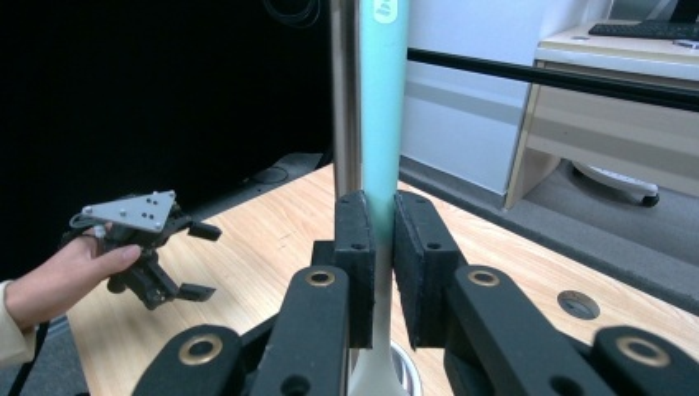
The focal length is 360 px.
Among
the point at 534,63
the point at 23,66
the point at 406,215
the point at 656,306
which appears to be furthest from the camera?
the point at 534,63

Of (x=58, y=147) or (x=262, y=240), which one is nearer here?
(x=262, y=240)

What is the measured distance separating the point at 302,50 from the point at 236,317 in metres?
1.438

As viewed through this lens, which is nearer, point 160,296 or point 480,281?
point 480,281

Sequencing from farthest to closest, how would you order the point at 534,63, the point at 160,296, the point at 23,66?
the point at 534,63
the point at 23,66
the point at 160,296

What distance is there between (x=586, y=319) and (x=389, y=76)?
0.510 meters

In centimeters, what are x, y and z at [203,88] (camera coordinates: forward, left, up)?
(141.4, 57.5, 43.3)

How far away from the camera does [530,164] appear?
5.374 ft

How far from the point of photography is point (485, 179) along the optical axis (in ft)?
5.566

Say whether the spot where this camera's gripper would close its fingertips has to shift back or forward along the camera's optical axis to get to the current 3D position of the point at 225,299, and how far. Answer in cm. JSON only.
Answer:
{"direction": "forward", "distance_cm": 39.3}

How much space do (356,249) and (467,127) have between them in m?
1.705

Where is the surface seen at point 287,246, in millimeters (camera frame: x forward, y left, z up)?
(596, 102, -82)

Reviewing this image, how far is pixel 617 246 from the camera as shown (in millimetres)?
1424

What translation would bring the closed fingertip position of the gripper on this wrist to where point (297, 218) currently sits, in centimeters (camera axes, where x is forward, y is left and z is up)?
(55.1, 10.3, -3.2)

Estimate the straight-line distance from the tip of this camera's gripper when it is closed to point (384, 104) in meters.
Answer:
0.038

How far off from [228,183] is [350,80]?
1574 millimetres

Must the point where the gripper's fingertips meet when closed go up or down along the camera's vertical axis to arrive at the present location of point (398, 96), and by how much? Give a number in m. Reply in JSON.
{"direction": "up", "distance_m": 0.032}

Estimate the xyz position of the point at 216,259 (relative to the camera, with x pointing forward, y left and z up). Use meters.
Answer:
(0.576, 0.213, -0.100)

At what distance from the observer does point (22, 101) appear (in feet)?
3.514

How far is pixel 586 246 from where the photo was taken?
1.431 meters

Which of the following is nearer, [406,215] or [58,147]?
[406,215]

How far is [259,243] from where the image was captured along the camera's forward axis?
0.607m

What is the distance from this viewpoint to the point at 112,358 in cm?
43.2

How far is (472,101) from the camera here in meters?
1.584

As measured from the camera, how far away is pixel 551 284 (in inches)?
20.03

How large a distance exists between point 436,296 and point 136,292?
16.22 inches

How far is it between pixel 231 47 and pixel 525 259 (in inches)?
52.78
